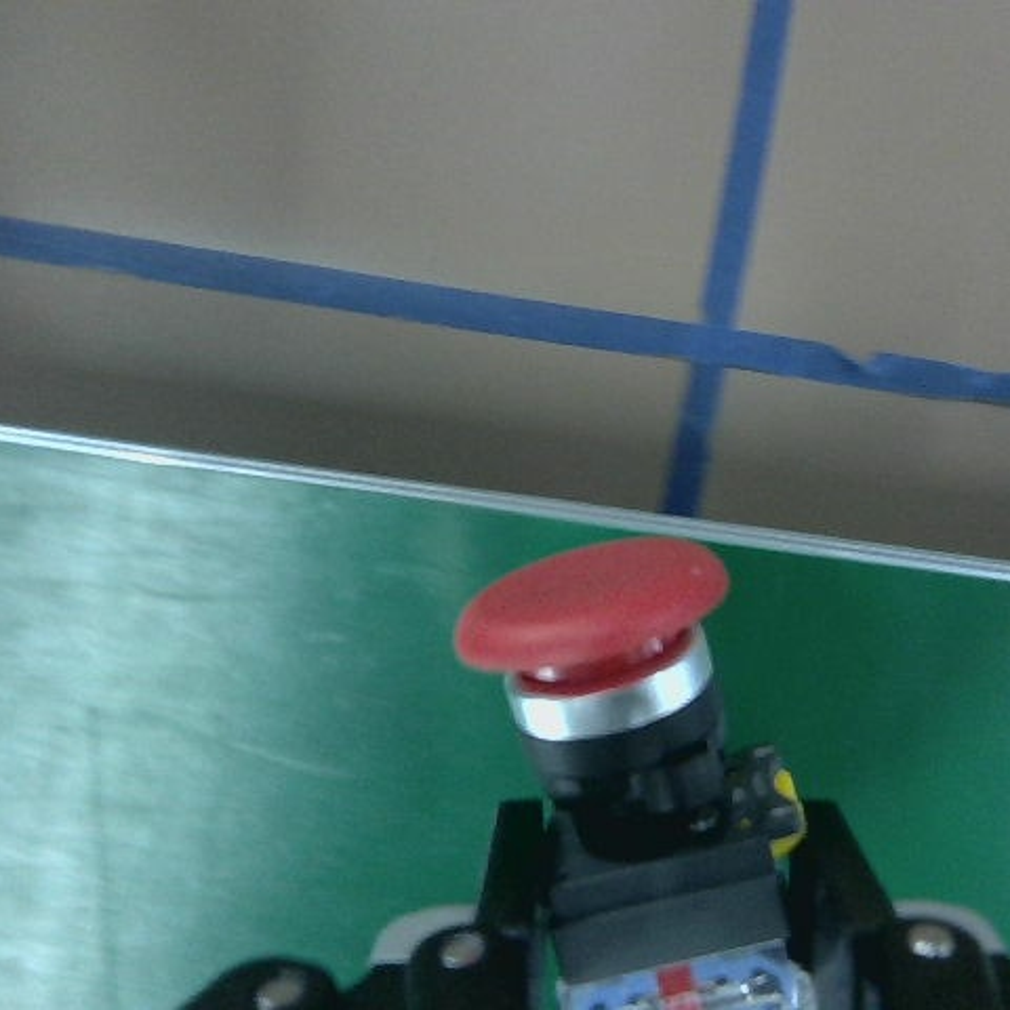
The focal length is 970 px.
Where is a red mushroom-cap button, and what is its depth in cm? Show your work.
Position in the image: (581, 609)
Edges: (460, 652), (718, 560)
Size in pixels = sqrt((718 - 460)^2 + (652 - 560)^2) = 274 px
True size ≈ 4.1 cm
Distance = focal length * true size / size in pixels = 970 * 4.1 / 274 = 14.5 cm
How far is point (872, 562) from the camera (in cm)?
18.7
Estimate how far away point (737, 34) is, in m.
0.242
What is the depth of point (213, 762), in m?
0.190
